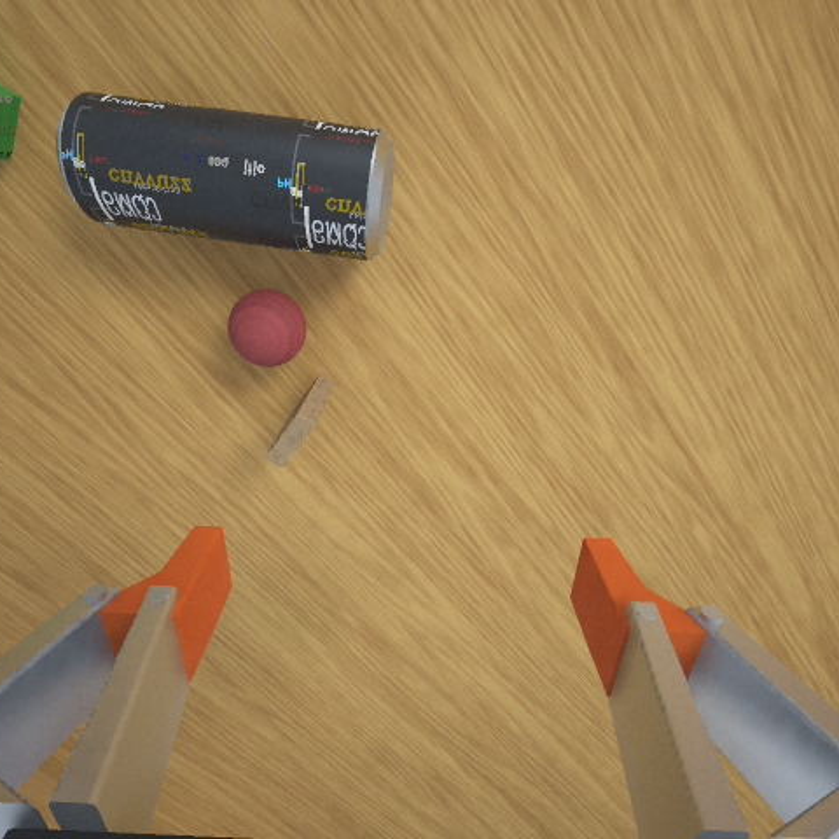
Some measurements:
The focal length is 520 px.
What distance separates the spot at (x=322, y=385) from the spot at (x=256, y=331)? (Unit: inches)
2in
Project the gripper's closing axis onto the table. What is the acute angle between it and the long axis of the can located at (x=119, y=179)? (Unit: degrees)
6°
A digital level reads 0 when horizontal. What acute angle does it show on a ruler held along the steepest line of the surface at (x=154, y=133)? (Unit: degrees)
35°
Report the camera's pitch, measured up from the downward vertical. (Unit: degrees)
29°
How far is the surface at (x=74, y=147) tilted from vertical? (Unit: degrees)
76°
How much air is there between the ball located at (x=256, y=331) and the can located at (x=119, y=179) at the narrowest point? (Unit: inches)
1in
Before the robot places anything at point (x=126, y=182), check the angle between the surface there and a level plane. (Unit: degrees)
8°
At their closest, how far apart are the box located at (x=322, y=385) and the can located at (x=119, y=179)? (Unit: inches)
3in
